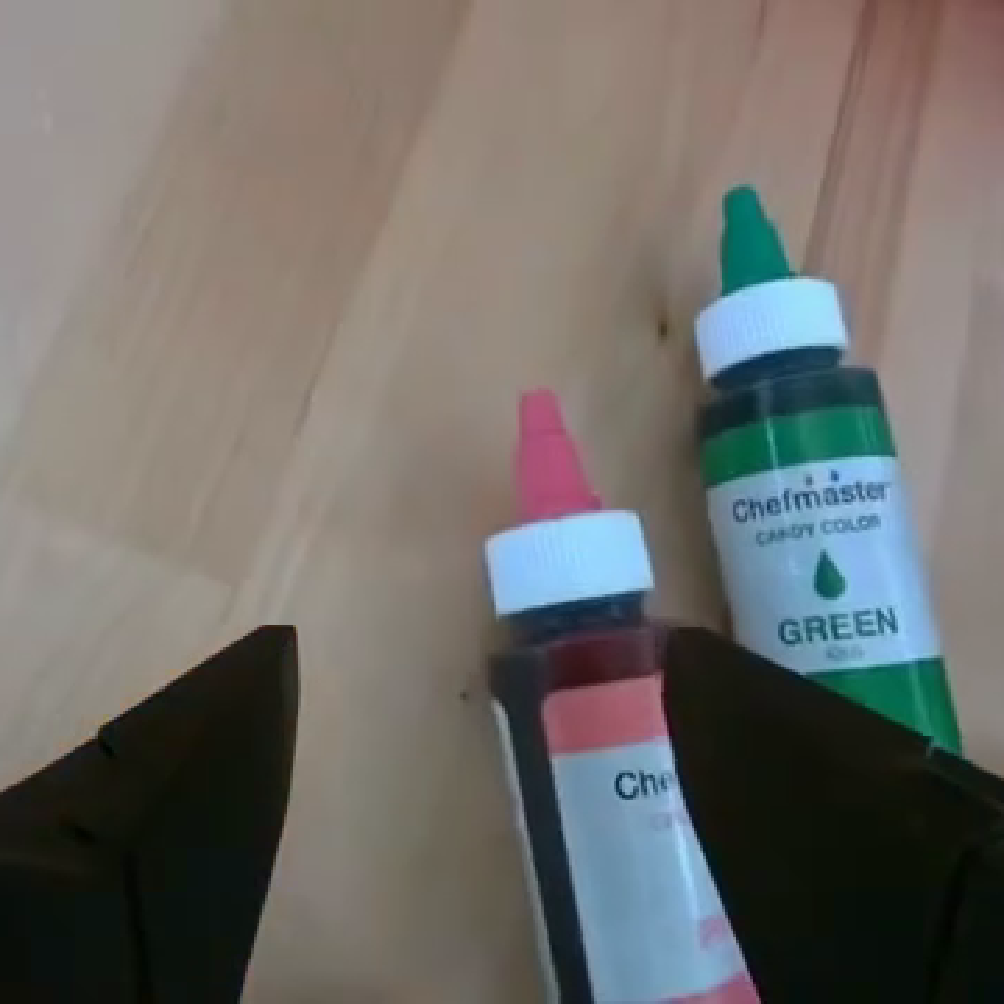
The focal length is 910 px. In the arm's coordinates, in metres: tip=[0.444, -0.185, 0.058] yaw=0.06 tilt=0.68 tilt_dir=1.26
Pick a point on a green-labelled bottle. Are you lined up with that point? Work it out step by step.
Green-labelled bottle: pixel (807, 531)
Spot straight below the gripper: (354, 705)
Gap right in the image ≈ 0.078 m
Gap up in the image ≈ 0.030 m
Image right, in the arm's axes = (cos(yaw), sin(yaw)) = (cos(0.06), sin(0.06)) = (0.998, 0.060)
Image up, in the arm's axes = (-sin(yaw), cos(yaw)) = (-0.060, 0.998)
Move = gap right · image right + gap up · image up = 0.078 · (0.998, 0.060) + 0.030 · (-0.060, 0.998) = (0.076, 0.035) m
New position = tip + move = (0.444, -0.185) + (0.076, 0.035) = (0.520, -0.150) m
Distance to move = √(0.076² + 0.035²) = 0.084 m
Lined up (within 0.02 m)? 0.084 ≥ 0.02, so no
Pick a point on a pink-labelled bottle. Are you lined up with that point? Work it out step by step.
Pink-labelled bottle: pixel (589, 701)
Spot straight below the gripper: (354, 705)
Gap right in the image ≈ 0.031 m
Gap up in the image ≈ -0.001 m
Image right, in the arm's axes = (cos(yaw), sin(yaw)) = (cos(0.06), sin(0.06)) = (0.998, 0.060)
Image up, in the arm's axes = (-sin(yaw), cos(yaw)) = (-0.060, 0.998)
Move = gap right · image right + gap up · image up = 0.031 · (0.998, 0.060) + (-0.001) · (-0.060, 0.998) = (0.031, 0.001) m
New position = tip + move = (0.444, -0.185) + (0.031, 0.001) = (0.475, -0.184) m
Distance to move = √(0.031² + 0.001²) = 0.031 m
Lined up (within 0.02 m)? 0.031 ≥ 0.02, so no
